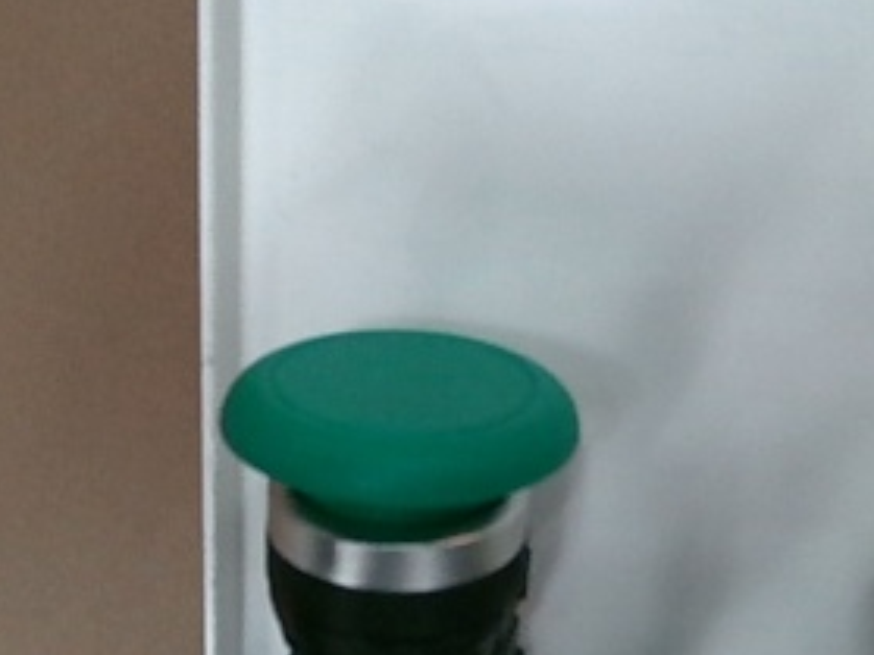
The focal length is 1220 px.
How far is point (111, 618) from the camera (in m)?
0.26
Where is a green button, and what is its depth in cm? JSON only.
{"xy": [396, 434], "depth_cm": 12.9}
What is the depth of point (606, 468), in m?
0.21
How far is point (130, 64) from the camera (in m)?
0.23
